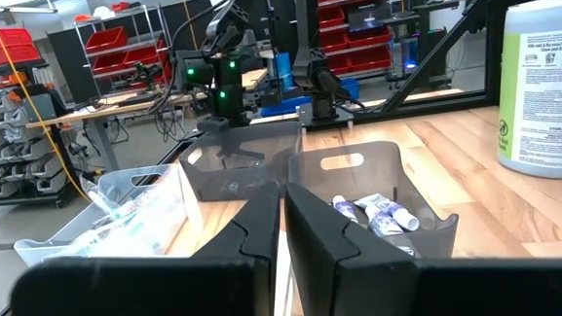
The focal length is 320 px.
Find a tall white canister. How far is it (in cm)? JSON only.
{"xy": [530, 100], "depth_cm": 38.4}
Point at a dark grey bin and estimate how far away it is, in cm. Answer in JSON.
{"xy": [355, 181], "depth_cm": 43.6}
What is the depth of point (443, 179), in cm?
44.9
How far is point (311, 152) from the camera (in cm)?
43.5
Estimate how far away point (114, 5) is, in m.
4.729
